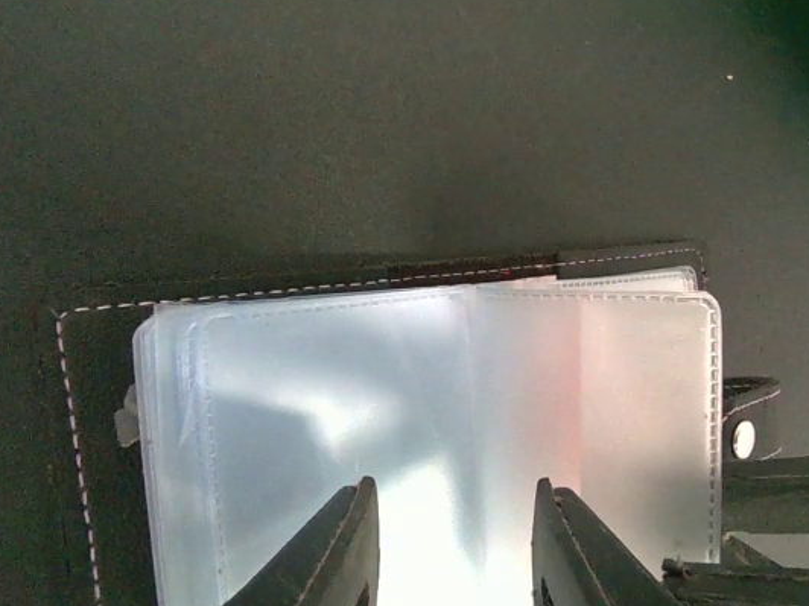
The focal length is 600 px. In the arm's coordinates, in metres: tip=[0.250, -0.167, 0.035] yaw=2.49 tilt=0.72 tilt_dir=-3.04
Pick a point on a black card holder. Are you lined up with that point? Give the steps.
Black card holder: pixel (87, 444)
Spot straight below the gripper: (386, 481)
Gap right in the image ~ -0.051 m
Gap up in the image ~ 0.013 m
Image right, in the arm's axes = (cos(yaw), sin(yaw)) = (cos(2.49), sin(2.49)) = (-0.795, 0.606)
Image up, in the arm's axes = (-sin(yaw), cos(yaw)) = (-0.606, -0.795)
Move = gap right * image right + gap up * image up = -0.051 * (-0.795, 0.606) + 0.013 * (-0.606, -0.795) = (0.033, -0.041) m
New position = tip + move = (0.250, -0.167) + (0.033, -0.041) = (0.283, -0.208) m
Length of the move = sqrt(0.033**2 + (-0.041)**2) = 0.053 m
Lined up (within 0.02 m)? 0.053 >= 0.02, so no
